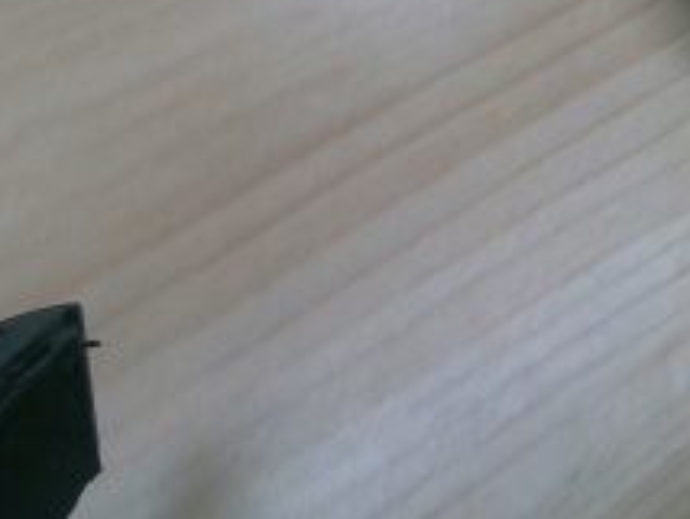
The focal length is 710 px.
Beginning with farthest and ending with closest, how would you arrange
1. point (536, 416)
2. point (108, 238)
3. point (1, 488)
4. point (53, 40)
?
point (53, 40)
point (108, 238)
point (536, 416)
point (1, 488)

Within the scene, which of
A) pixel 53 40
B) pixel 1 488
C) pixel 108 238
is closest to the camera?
pixel 1 488

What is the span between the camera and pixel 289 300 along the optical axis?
0.445 ft

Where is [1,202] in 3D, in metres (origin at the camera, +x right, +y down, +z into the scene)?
(-0.074, -0.012, 0.151)

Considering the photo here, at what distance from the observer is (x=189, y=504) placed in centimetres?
11.9

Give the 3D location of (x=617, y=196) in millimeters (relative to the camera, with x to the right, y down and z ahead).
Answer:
(55, -13, 142)

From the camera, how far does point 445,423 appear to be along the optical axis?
0.402 ft

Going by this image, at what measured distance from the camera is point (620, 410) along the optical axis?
122 mm

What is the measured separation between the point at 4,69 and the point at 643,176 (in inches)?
5.79

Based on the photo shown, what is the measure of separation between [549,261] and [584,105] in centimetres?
4.0

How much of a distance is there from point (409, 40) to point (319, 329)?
0.075 metres

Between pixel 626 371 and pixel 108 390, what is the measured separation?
94 mm

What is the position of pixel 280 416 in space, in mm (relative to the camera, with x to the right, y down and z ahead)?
(-12, 28, 125)

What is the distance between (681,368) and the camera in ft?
0.409

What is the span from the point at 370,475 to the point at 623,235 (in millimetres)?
68

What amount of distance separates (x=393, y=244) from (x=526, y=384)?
0.037 meters

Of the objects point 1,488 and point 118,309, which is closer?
point 1,488

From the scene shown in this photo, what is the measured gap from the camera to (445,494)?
0.383ft

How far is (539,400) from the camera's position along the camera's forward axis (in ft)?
0.405

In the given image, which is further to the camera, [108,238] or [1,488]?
[108,238]

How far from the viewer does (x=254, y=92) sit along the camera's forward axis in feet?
0.527

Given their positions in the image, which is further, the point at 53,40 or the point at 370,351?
the point at 53,40

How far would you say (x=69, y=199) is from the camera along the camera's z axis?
5.91 inches
